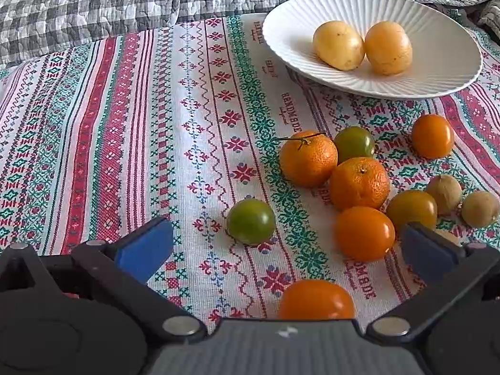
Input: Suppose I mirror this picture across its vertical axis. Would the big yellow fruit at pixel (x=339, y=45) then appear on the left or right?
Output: Left.
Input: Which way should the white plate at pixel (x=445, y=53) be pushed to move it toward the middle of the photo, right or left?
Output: Left.
